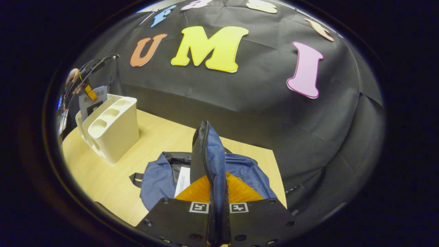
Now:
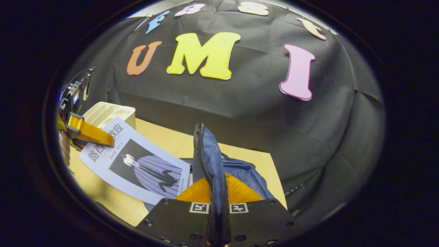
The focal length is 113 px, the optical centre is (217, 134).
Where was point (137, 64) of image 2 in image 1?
[141, 56]
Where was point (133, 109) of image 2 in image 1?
[134, 100]
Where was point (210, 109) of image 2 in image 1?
[214, 102]
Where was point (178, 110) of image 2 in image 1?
[181, 103]
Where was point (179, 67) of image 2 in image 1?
[184, 59]
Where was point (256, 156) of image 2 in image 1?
[258, 152]
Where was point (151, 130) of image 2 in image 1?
[153, 122]
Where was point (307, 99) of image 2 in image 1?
[314, 97]
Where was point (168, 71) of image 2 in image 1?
[172, 63]
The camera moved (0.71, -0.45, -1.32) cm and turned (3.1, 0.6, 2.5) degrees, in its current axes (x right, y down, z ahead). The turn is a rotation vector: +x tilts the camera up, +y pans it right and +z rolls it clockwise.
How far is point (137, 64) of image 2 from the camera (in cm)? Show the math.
In image 1: (141, 56)
Lens distortion: too large to triangulate
Estimated depth ≈ 47.0 cm
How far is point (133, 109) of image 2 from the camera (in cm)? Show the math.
In image 1: (134, 100)
Lens distortion: too large to triangulate
Estimated depth ≈ 34.5 cm
